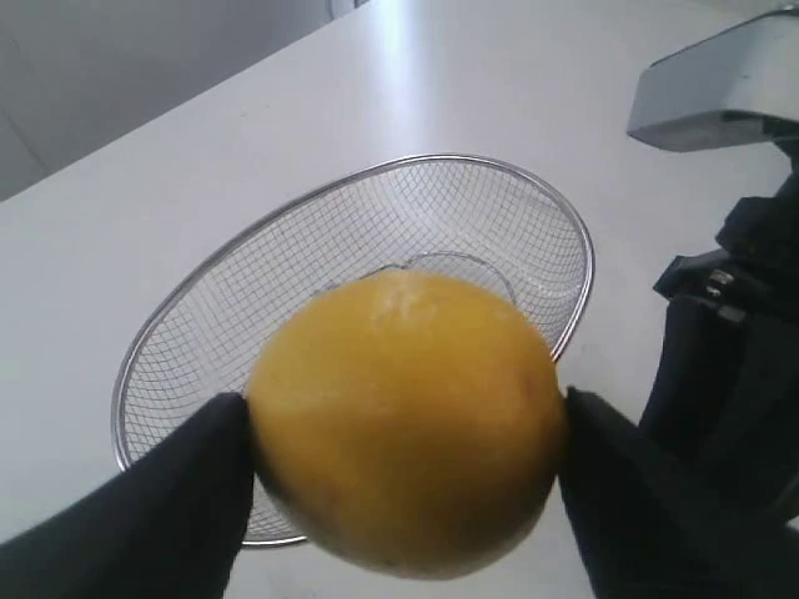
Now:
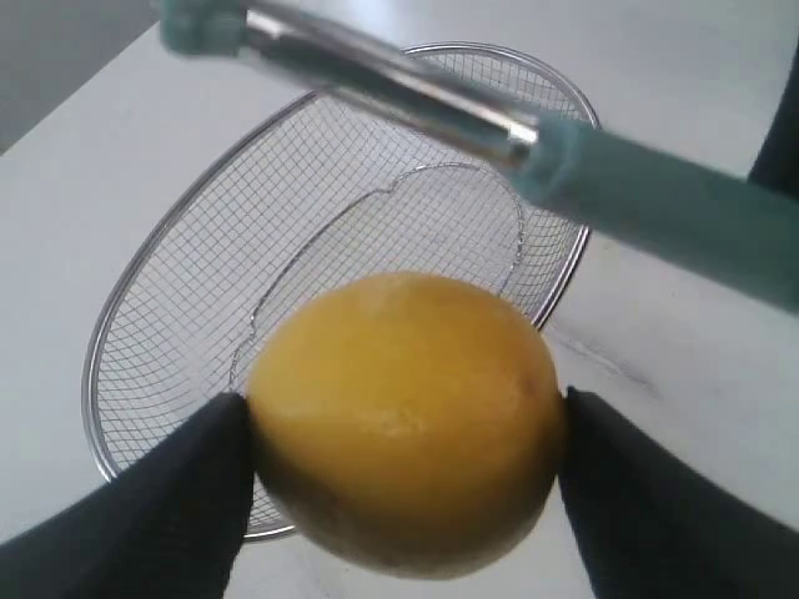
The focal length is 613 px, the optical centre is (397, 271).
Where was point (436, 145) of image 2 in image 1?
[450, 236]
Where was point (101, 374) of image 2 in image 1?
[132, 382]
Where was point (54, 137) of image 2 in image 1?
[108, 165]
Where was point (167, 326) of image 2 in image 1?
[193, 349]
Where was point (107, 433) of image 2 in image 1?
[129, 434]
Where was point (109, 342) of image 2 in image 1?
[143, 355]
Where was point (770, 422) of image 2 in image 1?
hidden
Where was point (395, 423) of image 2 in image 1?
moved
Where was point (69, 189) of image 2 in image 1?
[114, 213]
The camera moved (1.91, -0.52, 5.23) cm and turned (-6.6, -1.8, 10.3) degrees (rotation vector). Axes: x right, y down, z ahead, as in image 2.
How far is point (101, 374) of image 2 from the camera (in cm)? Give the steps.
Same point in image 1: (132, 382)
Lens distortion: small
With the camera's turn undone = (132, 382) rotated by (6.6, 1.8, -10.3) degrees = (176, 352)
Disparity in x = 176 - 101 = 75 px
Pixels from centre = 176 - 397 = -221 px
Depth = (focal length * move right - pixels from centre * move ahead) / disparity = (613 * 1.91 - (-221) * 5.23) / 75 = (1170.83 - (-1155.83)) / 75 = 2326.66 / 75 = 31.0 cm
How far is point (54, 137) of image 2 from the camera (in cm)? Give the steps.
Same point in image 1: (108, 165)
Lens distortion: small
With the camera's turn undone = (108, 165) rotated by (6.6, 1.8, -10.3) degrees = (104, 146)
Disparity in x = 104 - 54 = 50 px
Pixels from centre = 104 - 397 = -293 px
Depth = (focal length * move right - pixels from centre * move ahead) / disparity = (613 * 1.91 - (-293) * 5.23) / 50 = (1170.83 - (-1532.39)) / 50 = 2703.22 / 50 = 54.1 cm
